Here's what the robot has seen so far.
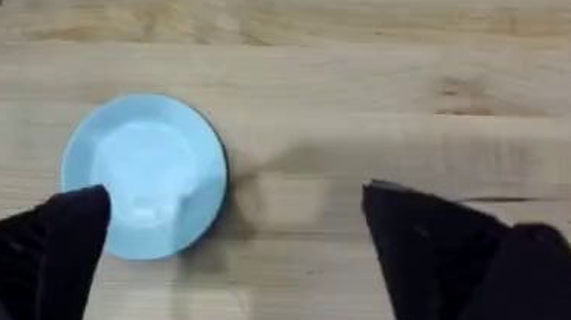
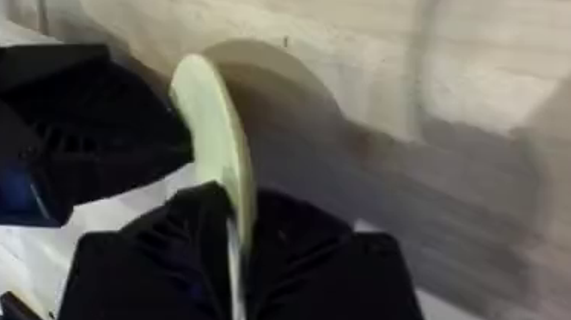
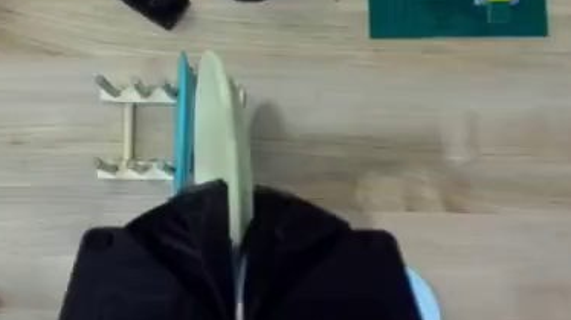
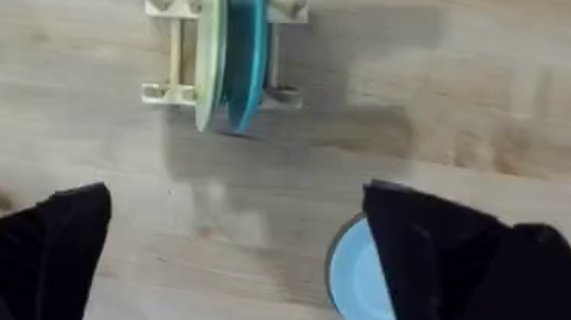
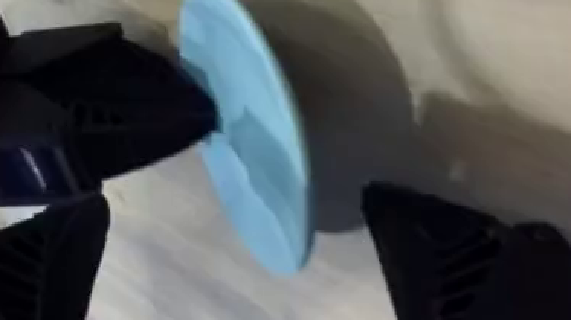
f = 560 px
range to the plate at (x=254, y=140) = 8.1in.
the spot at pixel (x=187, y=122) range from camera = 8.9in.
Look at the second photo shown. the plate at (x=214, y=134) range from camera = 7.9in.
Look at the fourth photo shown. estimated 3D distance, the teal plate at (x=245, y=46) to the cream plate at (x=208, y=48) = 1.0in.
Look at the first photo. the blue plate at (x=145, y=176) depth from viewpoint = 14.9in.
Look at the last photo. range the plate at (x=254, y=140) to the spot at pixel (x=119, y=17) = 4.7in.
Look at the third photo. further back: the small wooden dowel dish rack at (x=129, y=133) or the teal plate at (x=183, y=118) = The small wooden dowel dish rack.
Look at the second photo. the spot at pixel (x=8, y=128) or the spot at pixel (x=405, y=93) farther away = The spot at pixel (x=8, y=128).
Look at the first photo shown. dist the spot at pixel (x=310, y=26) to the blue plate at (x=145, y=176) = 6.2in.
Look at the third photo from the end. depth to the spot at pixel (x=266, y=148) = 19.7in.
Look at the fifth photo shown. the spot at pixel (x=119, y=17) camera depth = 10.9in.
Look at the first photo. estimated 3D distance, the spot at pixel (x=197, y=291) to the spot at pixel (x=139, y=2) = 8.3in.
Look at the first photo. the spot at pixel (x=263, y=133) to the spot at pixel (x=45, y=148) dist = 6.1in.
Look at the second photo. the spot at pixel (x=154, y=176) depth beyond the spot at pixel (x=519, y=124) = 2.5in.
